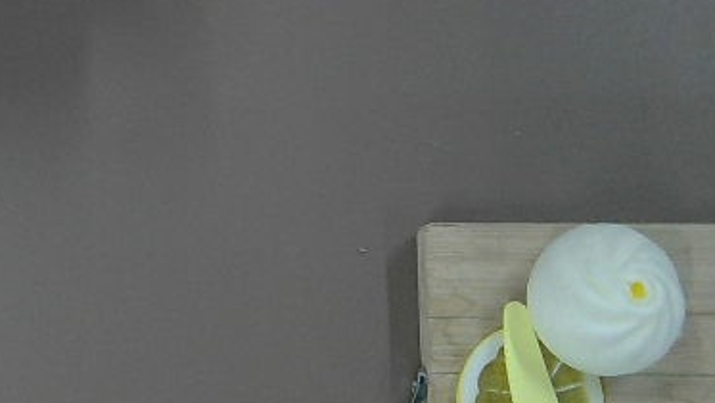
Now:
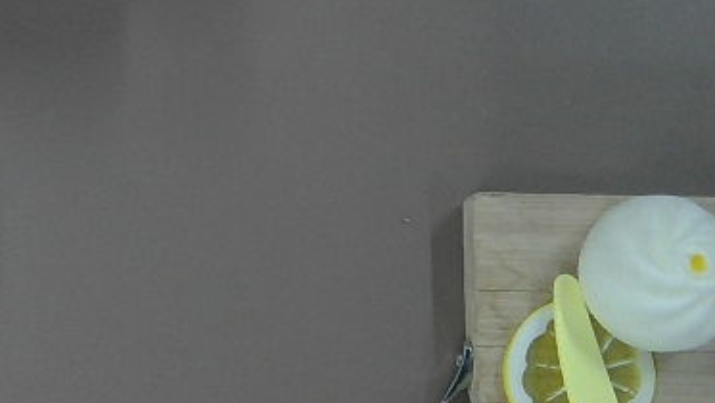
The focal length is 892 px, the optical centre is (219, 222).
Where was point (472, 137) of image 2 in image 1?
[425, 168]
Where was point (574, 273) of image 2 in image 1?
[522, 300]
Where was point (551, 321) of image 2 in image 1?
[501, 347]
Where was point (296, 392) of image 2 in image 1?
out of view
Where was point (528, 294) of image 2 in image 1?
[479, 321]
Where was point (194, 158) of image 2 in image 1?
[156, 193]
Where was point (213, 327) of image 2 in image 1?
[176, 357]
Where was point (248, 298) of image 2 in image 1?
[209, 329]
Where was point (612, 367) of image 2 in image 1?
[561, 391]
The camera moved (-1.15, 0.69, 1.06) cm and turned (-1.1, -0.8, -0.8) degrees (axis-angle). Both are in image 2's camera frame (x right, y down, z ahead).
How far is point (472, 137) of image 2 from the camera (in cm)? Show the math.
In image 1: (425, 168)
Lens distortion: small
With the camera's turn undone = (425, 168) rotated by (1.1, 0.8, 0.8) degrees = (439, 154)
Disparity in x = 439 − 472 = -33 px
Pixels from centre = 439 − 219 = 220 px
Depth = (focal length × move right − pixels from centre × move ahead) ÷ disparity = (892 × (-1.15) − 220 × 1.06) ÷ (-33) = (-1025.8 − 233.2) ÷ (-33) = -1259 ÷ (-33) = 38.2 cm
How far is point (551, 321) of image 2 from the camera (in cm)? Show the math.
In image 1: (501, 347)
Lens distortion: small
With the camera's turn undone = (501, 347) rotated by (1.1, 0.8, 0.8) degrees = (512, 334)
Disparity in x = 512 − 551 = -39 px
Pixels from centre = 512 − 219 = 293 px
Depth = (focal length × move right − pixels from centre × move ahead) ÷ disparity = (892 × (-1.15) − 293 × 1.06) ÷ (-39) = (-1025.8 − 310.58) ÷ (-39) = -1336.38 ÷ (-39) = 34.3 cm
